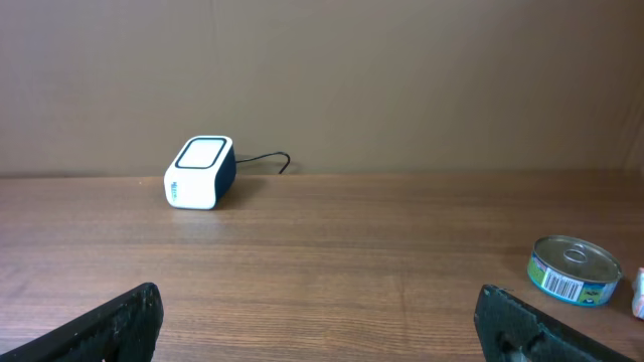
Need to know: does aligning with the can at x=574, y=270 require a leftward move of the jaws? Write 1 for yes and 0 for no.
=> 0
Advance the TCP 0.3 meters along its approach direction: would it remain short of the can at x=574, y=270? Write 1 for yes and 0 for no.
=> 0
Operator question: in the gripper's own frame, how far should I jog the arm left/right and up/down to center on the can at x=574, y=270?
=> right 0.257 meters, down 0.149 meters
